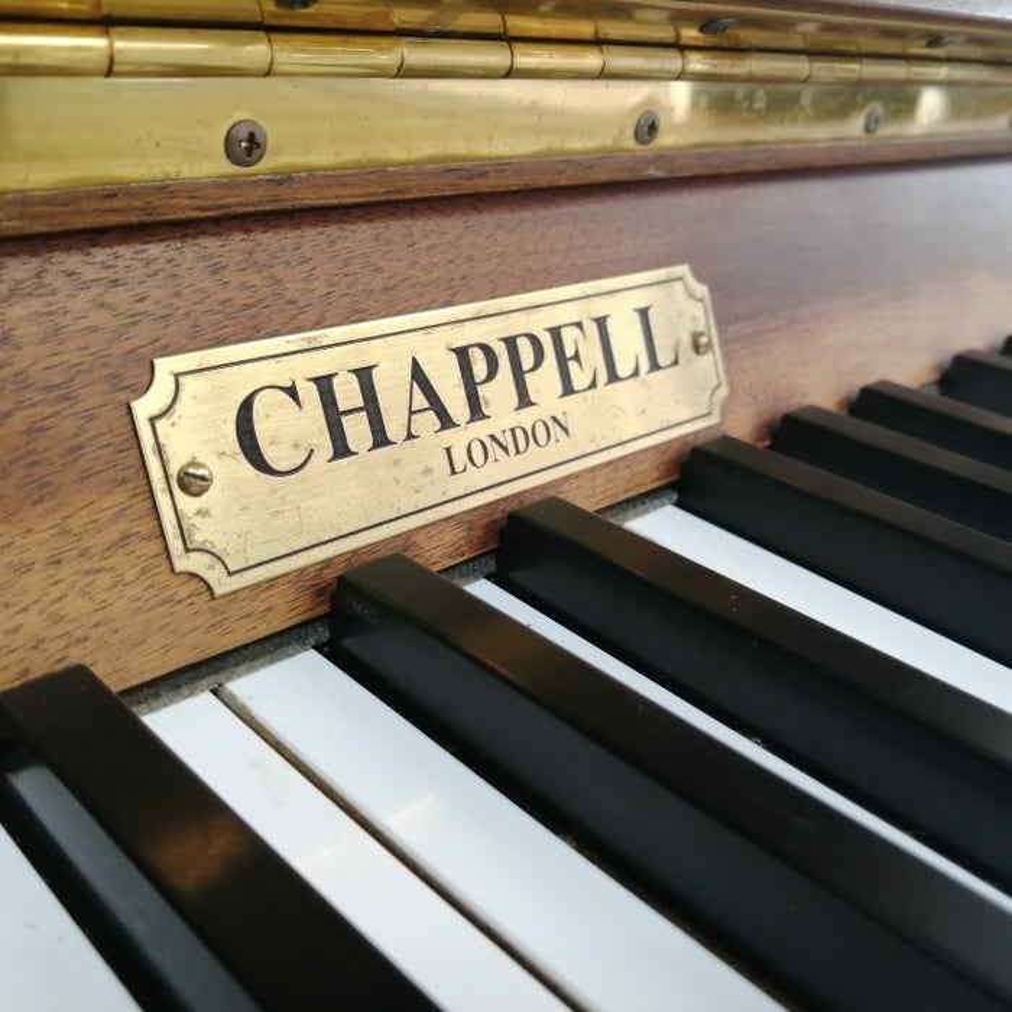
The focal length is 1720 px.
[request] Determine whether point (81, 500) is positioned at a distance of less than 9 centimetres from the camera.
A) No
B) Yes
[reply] A
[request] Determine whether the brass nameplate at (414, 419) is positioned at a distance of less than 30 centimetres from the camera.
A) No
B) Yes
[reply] B
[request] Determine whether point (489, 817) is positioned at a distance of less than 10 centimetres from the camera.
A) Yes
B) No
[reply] B
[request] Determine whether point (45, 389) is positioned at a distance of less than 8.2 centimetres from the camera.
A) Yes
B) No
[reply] B
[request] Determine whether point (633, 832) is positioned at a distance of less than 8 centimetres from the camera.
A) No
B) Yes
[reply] A
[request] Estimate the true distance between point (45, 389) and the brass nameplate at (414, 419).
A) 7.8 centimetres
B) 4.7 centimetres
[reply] B
